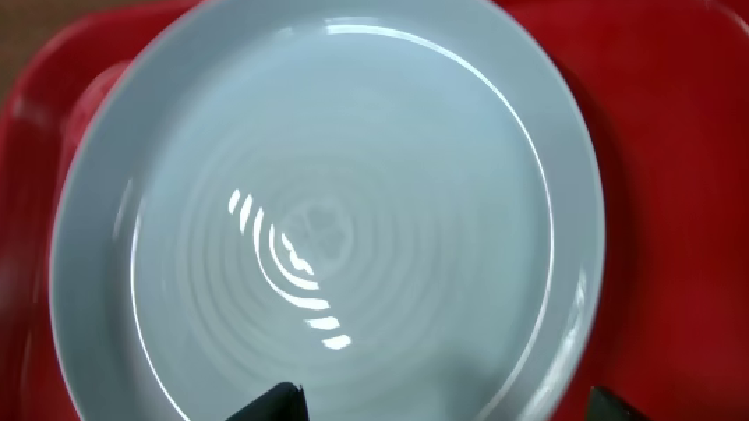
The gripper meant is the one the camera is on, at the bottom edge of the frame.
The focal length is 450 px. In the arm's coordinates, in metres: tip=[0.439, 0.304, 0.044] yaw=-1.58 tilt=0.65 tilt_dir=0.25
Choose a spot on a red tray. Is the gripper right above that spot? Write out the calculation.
Red tray: pixel (698, 200)
Spot straight below the gripper: (470, 380)
Gap right in the image ≈ 0.071 m
Gap up in the image ≈ 0.055 m
Image right, in the arm's axes = (cos(yaw), sin(yaw)) = (cos(-1.58), sin(-1.58)) = (-0.009, -1.000)
Image up, in the arm's axes = (-sin(yaw), cos(yaw)) = (1.000, -0.009)
Move = gap right × image right + gap up × image up = 0.071 × (-0.009, -1.000) + 0.055 × (1.000, -0.009) = (0.054, -0.071) m
Goal = tip + move = (0.439, 0.304) + (0.054, -0.071) = (0.493, 0.233) m
Distance to move = √(0.054² + (-0.071)²) = 0.089 m
Lined up (within 0.02 m)? 0.089 ≥ 0.02, so no
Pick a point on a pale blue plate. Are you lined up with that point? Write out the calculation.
Pale blue plate: pixel (334, 227)
Spot straight below the gripper: (470, 380)
Gap right in the image ≈ -0.047 m
Gap up in the image ≈ 0.052 m
Image right, in the arm's axes = (cos(yaw), sin(yaw)) = (cos(-1.58), sin(-1.58)) = (-0.009, -1.000)
Image up, in the arm's axes = (-sin(yaw), cos(yaw)) = (1.000, -0.009)
Move = gap right × image right + gap up × image up = -0.047 × (-0.009, -1.000) + 0.052 × (1.000, -0.009) = (0.052, 0.047) m
Goal = tip + move = (0.439, 0.304) + (0.052, 0.047) = (0.491, 0.351) m
Distance to move = √(0.052² + 0.047²) = 0.070 m
Lined up (within 0.02 m)? 0.070 ≥ 0.02, so no
